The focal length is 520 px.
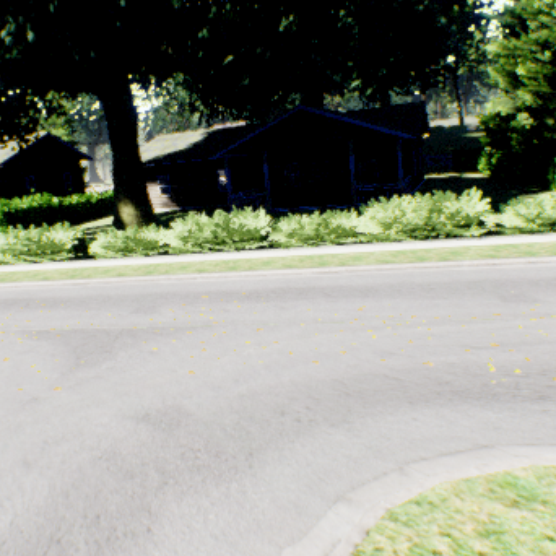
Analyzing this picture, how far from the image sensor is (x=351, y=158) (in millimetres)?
28368

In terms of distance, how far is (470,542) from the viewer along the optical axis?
4459 millimetres

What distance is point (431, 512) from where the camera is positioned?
15.8 feet

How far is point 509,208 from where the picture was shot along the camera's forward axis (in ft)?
57.4

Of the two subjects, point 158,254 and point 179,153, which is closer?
point 158,254

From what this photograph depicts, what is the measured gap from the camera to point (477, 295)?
11.3 m

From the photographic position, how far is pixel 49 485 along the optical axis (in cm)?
564

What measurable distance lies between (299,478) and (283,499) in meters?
0.37

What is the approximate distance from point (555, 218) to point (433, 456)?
13.2m

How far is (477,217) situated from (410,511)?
13477 mm

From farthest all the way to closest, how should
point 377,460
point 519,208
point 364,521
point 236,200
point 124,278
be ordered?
point 236,200
point 519,208
point 124,278
point 377,460
point 364,521

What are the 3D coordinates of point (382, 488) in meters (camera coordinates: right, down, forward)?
(0.99, 2.03, 5.30)

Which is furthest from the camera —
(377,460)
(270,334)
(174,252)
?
(174,252)

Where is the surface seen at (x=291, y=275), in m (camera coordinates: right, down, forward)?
(0.32, -0.10, 14.52)

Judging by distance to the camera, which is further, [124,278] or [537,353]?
[124,278]

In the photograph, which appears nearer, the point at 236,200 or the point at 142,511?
the point at 142,511

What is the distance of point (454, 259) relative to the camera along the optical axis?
46.9 ft

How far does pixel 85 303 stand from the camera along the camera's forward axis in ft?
43.7

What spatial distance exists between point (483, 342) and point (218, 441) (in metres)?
4.79

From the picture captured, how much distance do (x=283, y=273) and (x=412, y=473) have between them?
952 centimetres

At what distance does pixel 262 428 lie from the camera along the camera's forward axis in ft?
21.5

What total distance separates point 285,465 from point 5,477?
3.18 metres

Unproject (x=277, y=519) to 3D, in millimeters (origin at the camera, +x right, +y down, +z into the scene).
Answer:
(-34, 2204, 4941)
